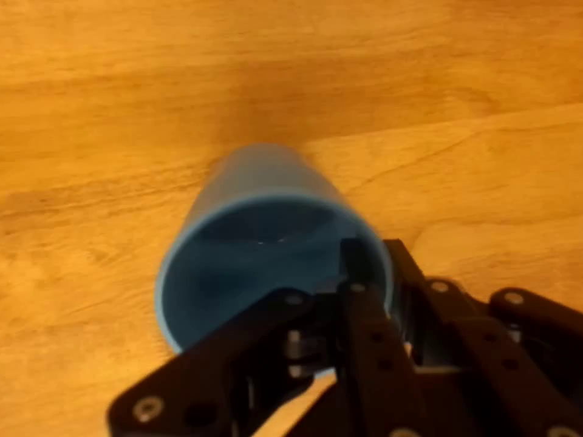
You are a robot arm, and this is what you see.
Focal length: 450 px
**Depth-wise, how much farther is the point at column 122, row 364 than the point at column 147, row 389 in m? Leave out the unit.**
0.162

**Of the point at column 488, row 184 and the point at column 568, row 317, which lies nearer to the camera?**
point at column 568, row 317

**Distance of the point at column 136, row 409 from the lens in m? Leave out the unit.**
0.082

**If I drew a straight line from the point at column 122, row 364 to the point at column 147, row 389, how long would it be in m? Leave out the unit.**
0.182

**Looking at this photo, what's the depth of the point at column 133, row 167 in m? Leave out the unit.**
0.216

**What's the depth to the point at column 306, row 380 in m? Leave out the unit.**
0.123

